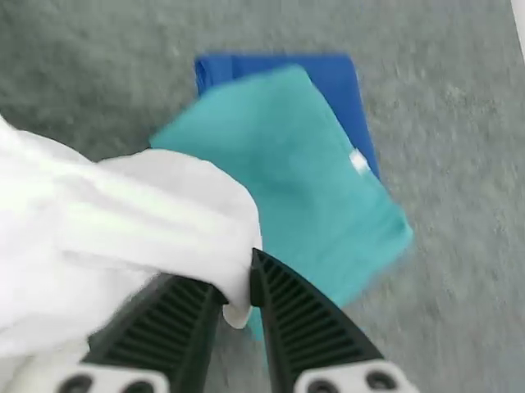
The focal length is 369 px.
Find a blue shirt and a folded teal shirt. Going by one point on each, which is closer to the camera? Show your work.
Blue shirt: at (336, 81), depth ~ 31.5 cm
Folded teal shirt: at (303, 164), depth ~ 27.1 cm
Compare the depths: 27.1 < 31.5
Answer: folded teal shirt
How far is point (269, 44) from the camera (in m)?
0.322
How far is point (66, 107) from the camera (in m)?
0.263
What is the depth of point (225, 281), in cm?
12.3
